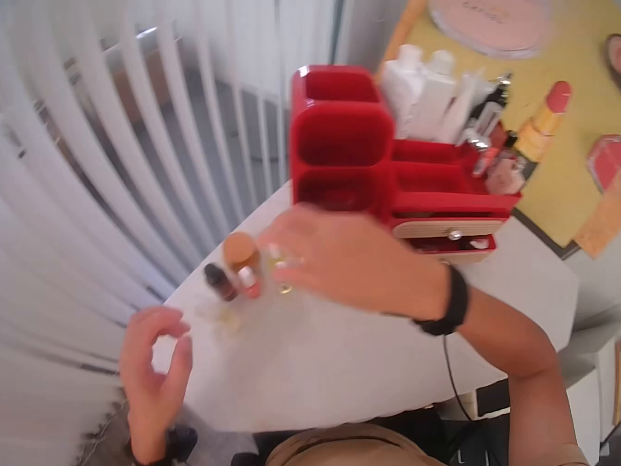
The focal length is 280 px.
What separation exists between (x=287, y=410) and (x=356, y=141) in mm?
383

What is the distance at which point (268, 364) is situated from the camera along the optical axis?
383 millimetres

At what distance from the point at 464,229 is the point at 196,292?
1.428ft

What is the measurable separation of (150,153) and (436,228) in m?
0.625

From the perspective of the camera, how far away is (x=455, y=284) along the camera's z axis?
0.225 metres

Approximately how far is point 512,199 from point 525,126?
479 millimetres

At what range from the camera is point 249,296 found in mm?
422

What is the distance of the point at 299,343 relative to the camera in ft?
1.319

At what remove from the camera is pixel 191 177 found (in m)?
0.752

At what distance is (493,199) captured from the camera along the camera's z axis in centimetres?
35.5

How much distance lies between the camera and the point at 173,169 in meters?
0.669

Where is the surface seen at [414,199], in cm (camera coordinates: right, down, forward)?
(13.3, -4.5, 34.7)

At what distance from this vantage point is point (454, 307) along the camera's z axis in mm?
220

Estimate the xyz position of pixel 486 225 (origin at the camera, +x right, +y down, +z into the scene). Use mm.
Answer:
(280, -16, 389)

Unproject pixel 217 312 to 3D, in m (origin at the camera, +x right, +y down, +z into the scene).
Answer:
(-0.146, 0.120, 0.408)

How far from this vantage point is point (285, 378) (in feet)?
1.237
